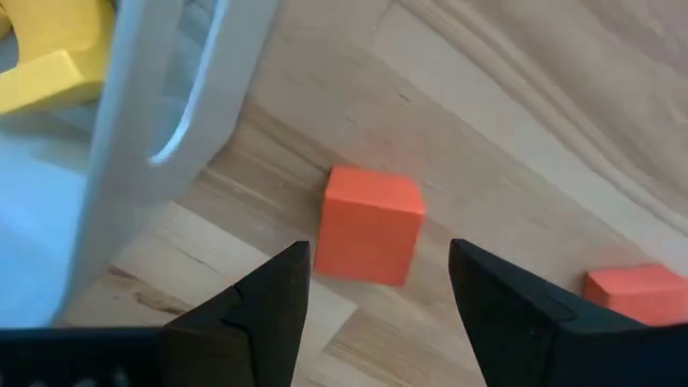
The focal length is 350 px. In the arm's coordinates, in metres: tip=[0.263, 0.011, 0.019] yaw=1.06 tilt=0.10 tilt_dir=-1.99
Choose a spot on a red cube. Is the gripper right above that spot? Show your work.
Red cube: pixel (371, 225)
Going straight down, the gripper lands at: (383, 250)
Gap right in the image ≈ -0.004 m
Gap up in the image ≈ 0.009 m
Image right, in the arm's axes = (cos(yaw), sin(yaw)) = (cos(1.06), sin(1.06)) = (0.489, 0.872)
Image up, in the arm's axes = (-sin(yaw), cos(yaw)) = (-0.872, 0.489)
Move = gap right · image right + gap up · image up = -0.004 · (0.489, 0.872) + 0.009 · (-0.872, 0.489) = (-0.010, 0.001) m
New position = tip + move = (0.263, 0.011) + (-0.010, 0.001) = (0.253, 0.012) m
Distance to move = √((-0.010)² + 0.001²) = 0.010 m
Lined up (within 0.02 m)? 0.010 < 0.02, so yes
